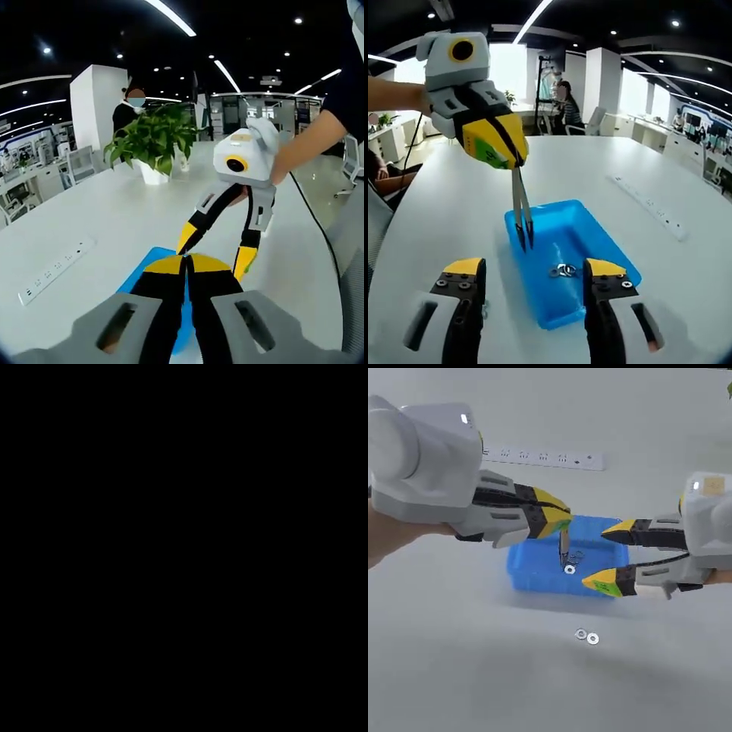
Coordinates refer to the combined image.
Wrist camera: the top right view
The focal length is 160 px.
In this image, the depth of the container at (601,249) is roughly 0.207 meters.
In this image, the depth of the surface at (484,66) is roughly 0.139 meters.
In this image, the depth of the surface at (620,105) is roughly 4.193 meters.
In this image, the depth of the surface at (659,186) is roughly 0.454 meters.
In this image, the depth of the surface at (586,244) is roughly 0.237 meters.
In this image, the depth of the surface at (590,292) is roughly 0.070 meters.
